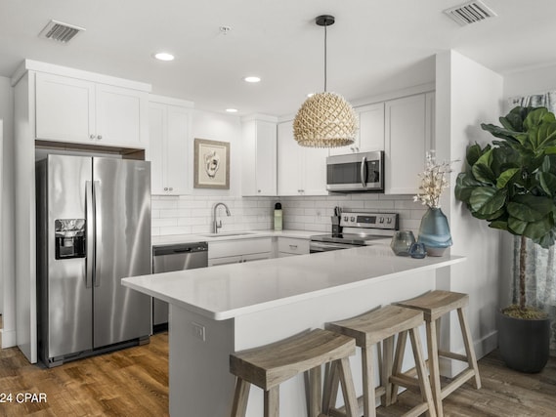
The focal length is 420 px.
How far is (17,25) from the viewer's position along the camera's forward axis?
8.89 ft

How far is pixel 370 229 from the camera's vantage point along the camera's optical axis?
476 cm

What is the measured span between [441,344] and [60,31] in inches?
138

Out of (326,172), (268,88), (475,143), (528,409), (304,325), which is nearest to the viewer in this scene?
(304,325)

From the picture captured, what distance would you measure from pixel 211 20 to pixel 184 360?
2.01 metres

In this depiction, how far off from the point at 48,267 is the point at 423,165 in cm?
338

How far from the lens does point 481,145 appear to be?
3477 mm

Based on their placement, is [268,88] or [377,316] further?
[268,88]

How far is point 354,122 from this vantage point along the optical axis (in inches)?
96.2

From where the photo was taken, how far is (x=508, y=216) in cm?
308

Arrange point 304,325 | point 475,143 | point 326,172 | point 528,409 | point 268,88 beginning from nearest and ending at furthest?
1. point 304,325
2. point 528,409
3. point 475,143
4. point 268,88
5. point 326,172

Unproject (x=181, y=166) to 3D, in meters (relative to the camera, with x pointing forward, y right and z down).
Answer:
(4.76, -1.09, -0.47)

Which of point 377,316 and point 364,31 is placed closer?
point 377,316

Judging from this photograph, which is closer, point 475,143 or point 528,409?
point 528,409

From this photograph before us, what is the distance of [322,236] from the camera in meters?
4.70

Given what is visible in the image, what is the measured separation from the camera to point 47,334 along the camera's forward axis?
3.38 meters

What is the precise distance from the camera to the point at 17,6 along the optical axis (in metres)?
2.44

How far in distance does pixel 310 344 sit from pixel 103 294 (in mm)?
2424

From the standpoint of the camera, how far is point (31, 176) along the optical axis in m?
3.44

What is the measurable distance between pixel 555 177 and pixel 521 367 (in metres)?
1.48

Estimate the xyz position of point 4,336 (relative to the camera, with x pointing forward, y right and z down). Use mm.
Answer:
(3816, -2442, 1143)

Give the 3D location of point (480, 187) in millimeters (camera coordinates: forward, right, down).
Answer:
(3035, 1482, -158)

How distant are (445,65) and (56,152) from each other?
3517 mm
